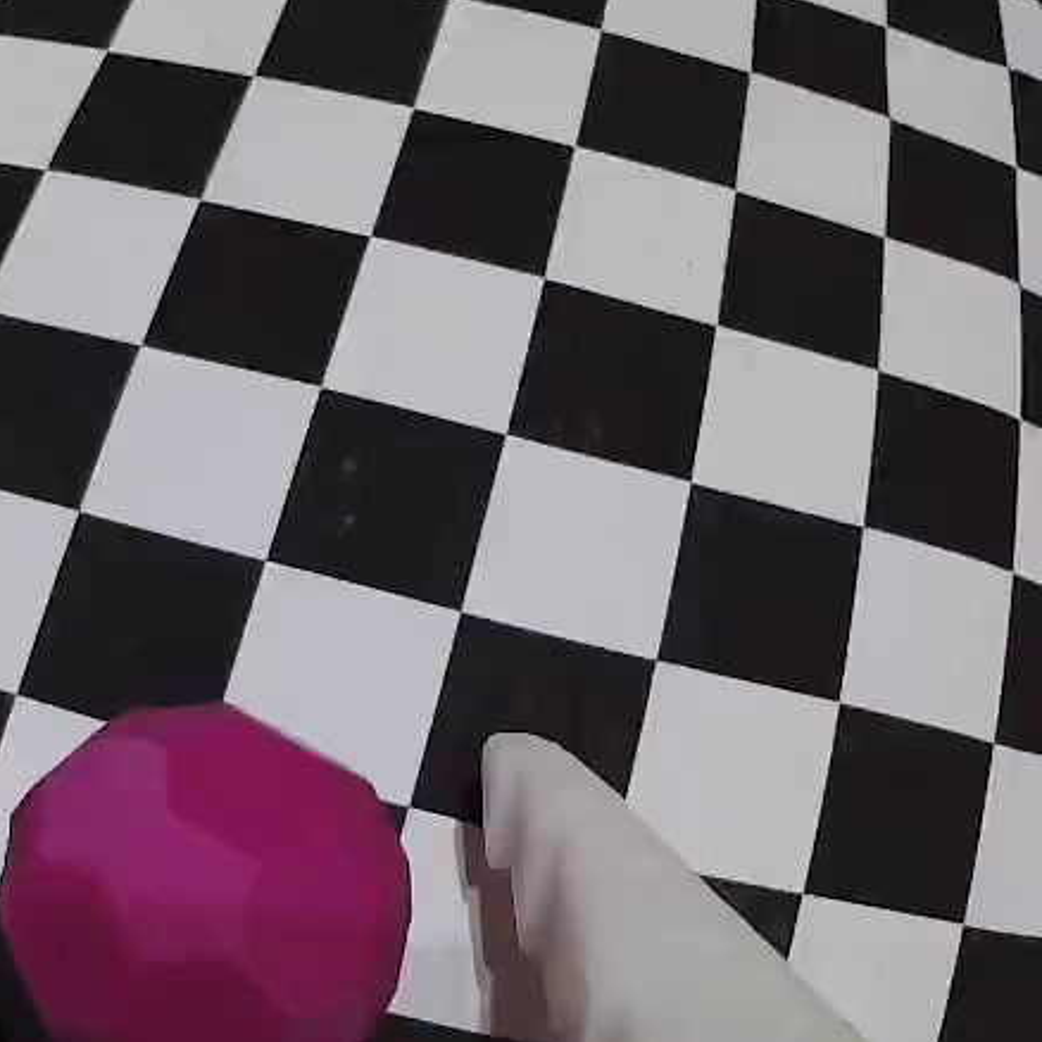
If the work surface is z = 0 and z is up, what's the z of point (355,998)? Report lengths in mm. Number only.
26
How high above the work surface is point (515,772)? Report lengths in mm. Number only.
15
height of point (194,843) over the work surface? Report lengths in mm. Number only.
32
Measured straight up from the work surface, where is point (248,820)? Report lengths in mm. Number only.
31
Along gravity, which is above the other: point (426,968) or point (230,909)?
point (230,909)
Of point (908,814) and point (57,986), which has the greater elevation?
point (57,986)
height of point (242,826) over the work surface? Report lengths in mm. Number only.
32
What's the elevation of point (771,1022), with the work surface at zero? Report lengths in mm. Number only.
45
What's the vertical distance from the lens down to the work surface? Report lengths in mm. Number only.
125
